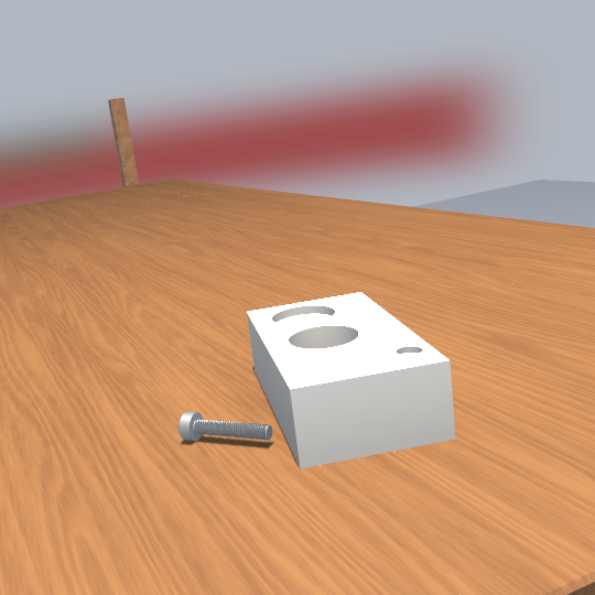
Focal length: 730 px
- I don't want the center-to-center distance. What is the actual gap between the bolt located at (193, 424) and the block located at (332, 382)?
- 0.007 metres
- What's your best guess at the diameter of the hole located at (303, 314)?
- 0.039 metres
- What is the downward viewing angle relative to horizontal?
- 15 degrees
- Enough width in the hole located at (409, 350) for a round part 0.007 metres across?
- yes
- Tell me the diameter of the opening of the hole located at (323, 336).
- 0.039 metres
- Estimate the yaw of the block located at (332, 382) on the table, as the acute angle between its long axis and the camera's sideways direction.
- 78 degrees
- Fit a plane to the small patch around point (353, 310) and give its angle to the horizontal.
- 0 degrees
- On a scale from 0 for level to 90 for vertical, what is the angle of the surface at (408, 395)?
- 90 degrees
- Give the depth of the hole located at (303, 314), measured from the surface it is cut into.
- 0.005 metres
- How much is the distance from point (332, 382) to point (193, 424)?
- 0.088 metres
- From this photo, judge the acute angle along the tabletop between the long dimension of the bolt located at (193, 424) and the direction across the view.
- 22 degrees
